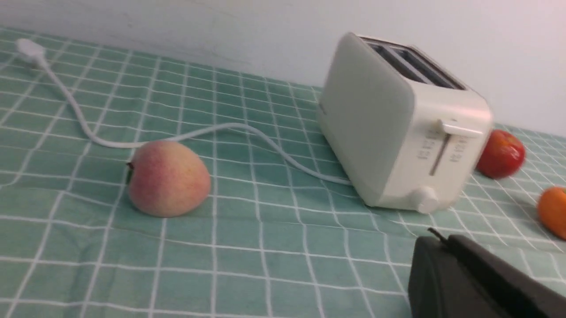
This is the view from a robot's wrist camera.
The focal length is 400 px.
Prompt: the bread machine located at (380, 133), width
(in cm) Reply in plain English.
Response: Maybe 24.4 centimeters.

